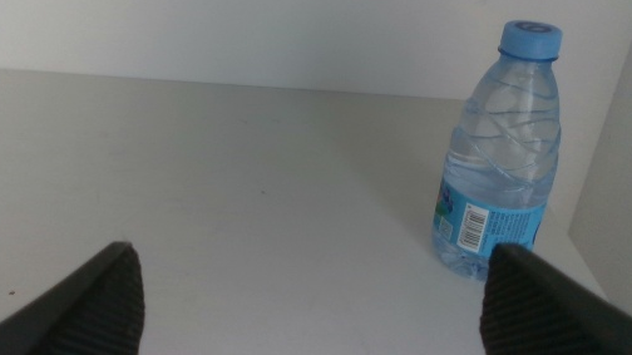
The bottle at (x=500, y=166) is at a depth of 13 inches.
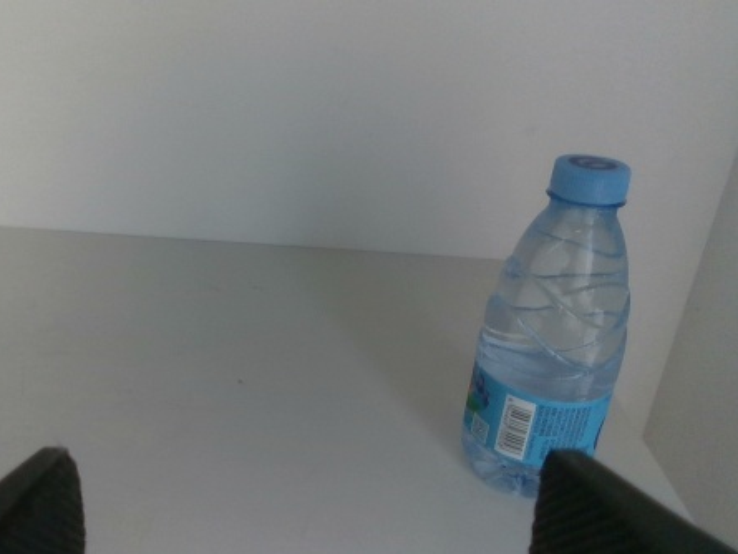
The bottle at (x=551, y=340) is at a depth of 13 inches.
